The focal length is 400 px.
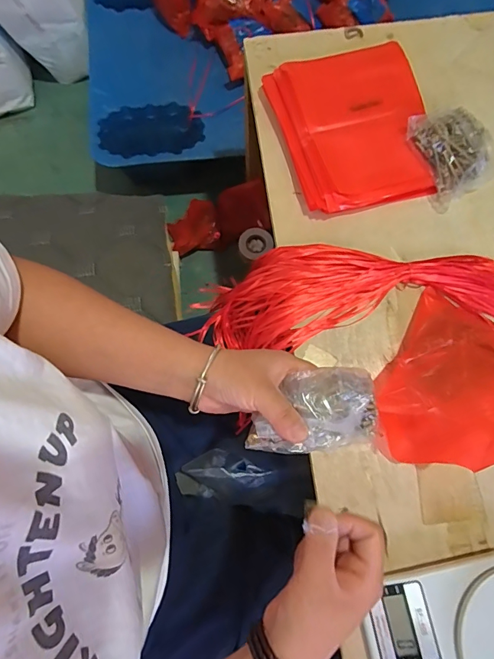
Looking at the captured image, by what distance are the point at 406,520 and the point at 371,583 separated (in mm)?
167

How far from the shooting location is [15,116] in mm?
1009

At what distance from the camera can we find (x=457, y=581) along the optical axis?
389 mm

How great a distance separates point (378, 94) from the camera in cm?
51.9

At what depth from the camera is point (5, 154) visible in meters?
1.01

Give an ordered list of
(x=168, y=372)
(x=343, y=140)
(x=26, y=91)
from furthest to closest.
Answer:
(x=26, y=91) > (x=343, y=140) > (x=168, y=372)

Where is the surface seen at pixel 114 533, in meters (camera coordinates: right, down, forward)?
(-0.086, 0.132, 0.260)

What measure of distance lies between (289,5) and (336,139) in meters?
0.54

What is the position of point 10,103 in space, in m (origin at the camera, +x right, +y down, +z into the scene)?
(-0.575, -0.549, 0.977)

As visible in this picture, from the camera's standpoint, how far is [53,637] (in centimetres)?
21.2

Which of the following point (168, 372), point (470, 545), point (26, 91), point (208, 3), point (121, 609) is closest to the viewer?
point (121, 609)

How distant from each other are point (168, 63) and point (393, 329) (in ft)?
2.66

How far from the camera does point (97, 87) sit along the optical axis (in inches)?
35.26

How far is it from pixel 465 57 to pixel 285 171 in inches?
12.73

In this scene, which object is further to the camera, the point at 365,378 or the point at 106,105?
the point at 106,105

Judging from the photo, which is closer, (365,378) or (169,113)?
(365,378)

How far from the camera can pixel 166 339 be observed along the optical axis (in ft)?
1.15

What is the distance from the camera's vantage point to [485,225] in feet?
1.68

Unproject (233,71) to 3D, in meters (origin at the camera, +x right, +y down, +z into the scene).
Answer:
(-0.030, -0.549, 0.855)

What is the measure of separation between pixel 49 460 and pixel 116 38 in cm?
103.6

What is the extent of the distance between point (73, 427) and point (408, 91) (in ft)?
1.81

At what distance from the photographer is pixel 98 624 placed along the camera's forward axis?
0.23 metres
